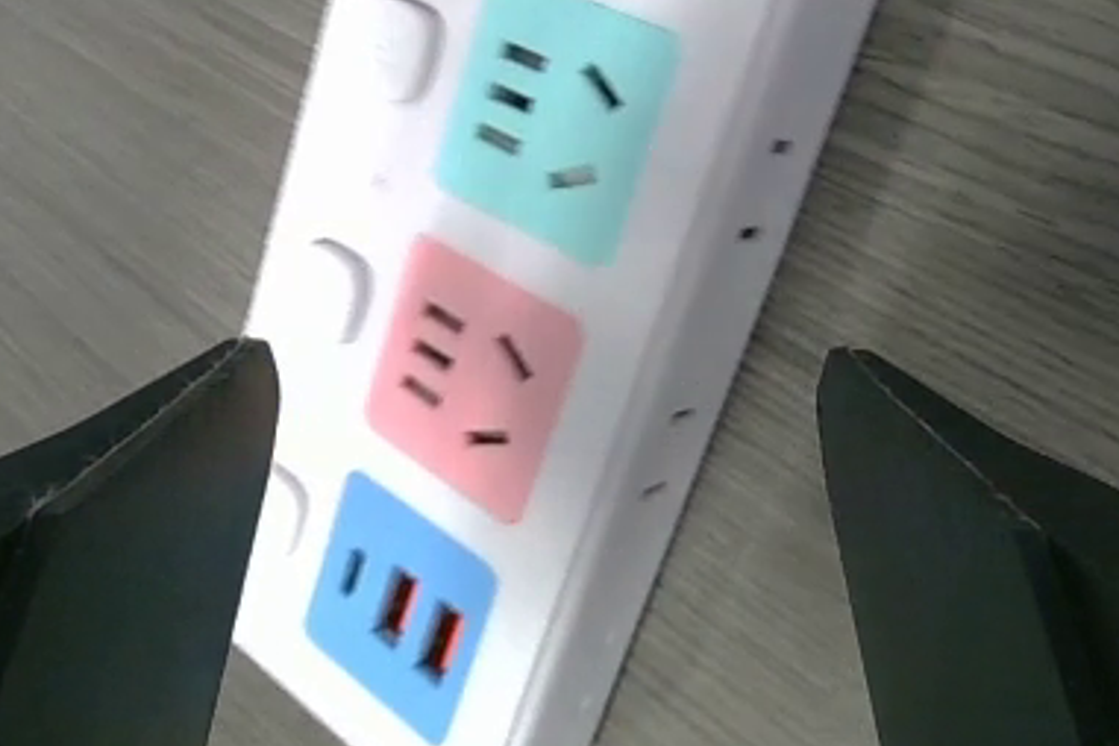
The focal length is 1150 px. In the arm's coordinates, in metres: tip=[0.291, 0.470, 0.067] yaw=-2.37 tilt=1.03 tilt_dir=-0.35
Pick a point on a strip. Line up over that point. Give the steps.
Strip: at (591, 71)
Where the gripper would land: (596, 373)
Gap right in the image ≈ 0.001 m
Gap up in the image ≈ 0.041 m
Image right, in the arm's axes = (cos(yaw), sin(yaw)) = (cos(-2.37), sin(-2.37)) = (-0.717, -0.697)
Image up, in the arm's axes = (-sin(yaw), cos(yaw)) = (0.697, -0.717)
Move = gap right × image right + gap up × image up = 0.001 × (-0.717, -0.697) + 0.041 × (0.697, -0.717) = (0.028, -0.030) m
Goal = tip + move = (0.291, 0.470) + (0.028, -0.030) = (0.319, 0.440) m
Distance to move = √(0.028² + (-0.030)²) = 0.041 m
Already lined up (within 0.02 m)? 0.041 ≥ 0.02, so no
